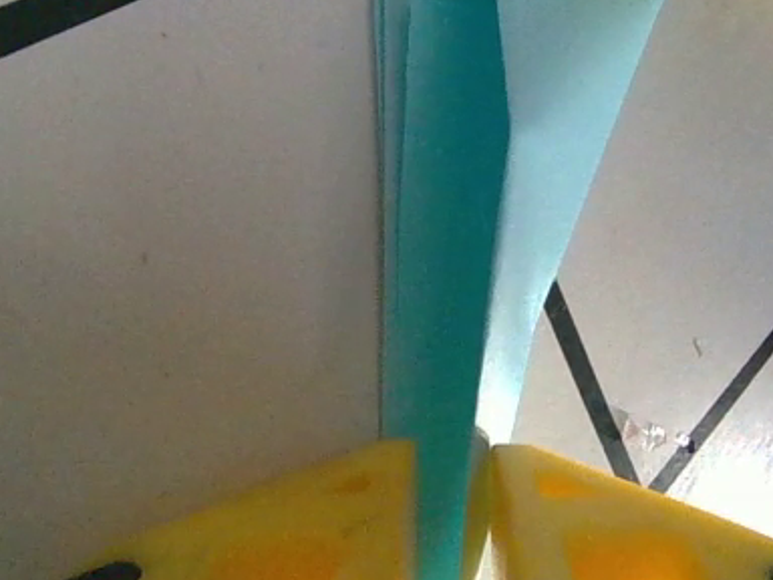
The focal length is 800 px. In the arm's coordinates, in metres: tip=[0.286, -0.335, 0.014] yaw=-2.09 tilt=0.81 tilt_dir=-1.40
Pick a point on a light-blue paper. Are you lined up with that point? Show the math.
Light-blue paper: pixel (520, 1)
Where the gripper would land if lowered vertically: (432, 474)
Error right in the image ~ 0.012 m
Error up in the image ~ 0.059 m
Image right, in the arm's axes = (cos(yaw), sin(yaw)) = (cos(-2.09), sin(-2.09)) = (-0.496, -0.868)
Image up, in the arm's axes = (-sin(yaw), cos(yaw)) = (0.868, -0.496)
Move = error right * image right + error up * image up = 0.012 * (-0.496, -0.868) + 0.059 * (0.868, -0.496) = (0.045, -0.040) m
Target = tip + move = (0.286, -0.335) + (0.045, -0.040) = (0.331, -0.375) m
Distance to move = sqrt(0.045**2 + (-0.040)**2) = 0.060 m
Lined up (within 0.02 m)? 0.060 >= 0.02, so no
